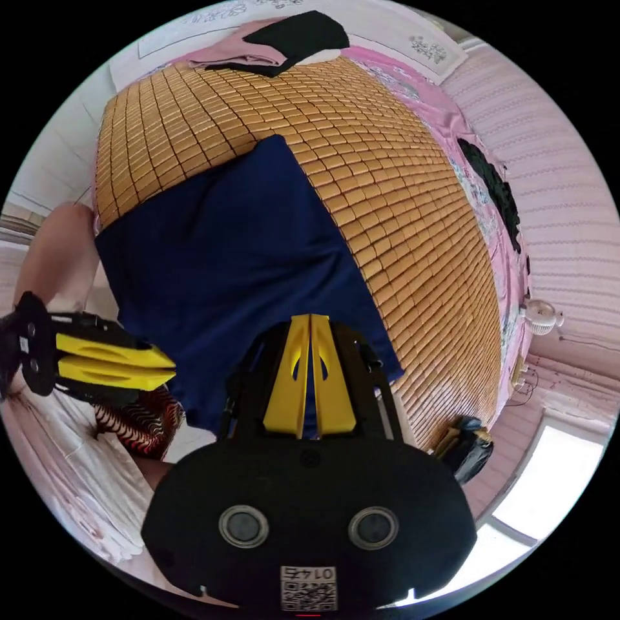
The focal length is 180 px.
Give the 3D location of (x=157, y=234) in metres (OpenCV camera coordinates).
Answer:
(-0.222, -0.119, 0.188)

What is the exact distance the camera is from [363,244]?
0.291 meters

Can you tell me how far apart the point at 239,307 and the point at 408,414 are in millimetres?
443

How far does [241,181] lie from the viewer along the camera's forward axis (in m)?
0.210

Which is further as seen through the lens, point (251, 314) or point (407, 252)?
point (407, 252)

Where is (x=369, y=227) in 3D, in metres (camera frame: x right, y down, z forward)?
(0.104, -0.160, 0.291)

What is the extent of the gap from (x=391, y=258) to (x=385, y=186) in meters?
0.156

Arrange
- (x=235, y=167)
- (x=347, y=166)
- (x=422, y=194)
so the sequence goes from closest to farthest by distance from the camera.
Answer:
(x=235, y=167), (x=347, y=166), (x=422, y=194)

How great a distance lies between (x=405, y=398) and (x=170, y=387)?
465 millimetres

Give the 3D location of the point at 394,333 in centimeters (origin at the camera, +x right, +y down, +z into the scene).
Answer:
(16.3, 3.3, 32.9)

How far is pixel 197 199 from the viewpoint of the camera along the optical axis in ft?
0.649

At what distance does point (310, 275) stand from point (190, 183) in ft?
0.786

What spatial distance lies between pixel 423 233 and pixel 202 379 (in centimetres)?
51.1

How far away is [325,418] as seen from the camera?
6.0 centimetres

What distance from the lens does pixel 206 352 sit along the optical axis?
22.9cm

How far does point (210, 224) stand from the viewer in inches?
8.24

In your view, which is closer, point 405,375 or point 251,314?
point 251,314

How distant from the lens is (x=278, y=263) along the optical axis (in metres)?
0.243

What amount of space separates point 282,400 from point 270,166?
0.304 meters

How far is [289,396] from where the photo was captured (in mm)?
69

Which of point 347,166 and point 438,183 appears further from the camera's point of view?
point 438,183

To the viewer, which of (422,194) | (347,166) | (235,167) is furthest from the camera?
(422,194)

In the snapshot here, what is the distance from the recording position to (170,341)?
212 millimetres
